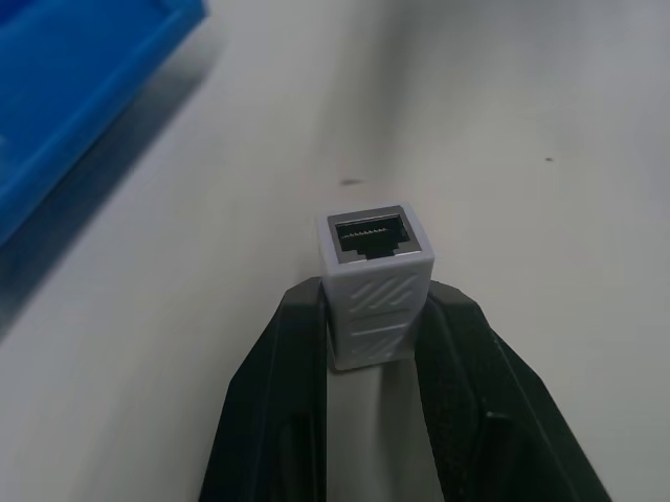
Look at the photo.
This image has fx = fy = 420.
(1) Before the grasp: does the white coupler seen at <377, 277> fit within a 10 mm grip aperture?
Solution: no
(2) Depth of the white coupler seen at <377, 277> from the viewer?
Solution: 79 mm
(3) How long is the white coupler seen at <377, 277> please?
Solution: 35 mm
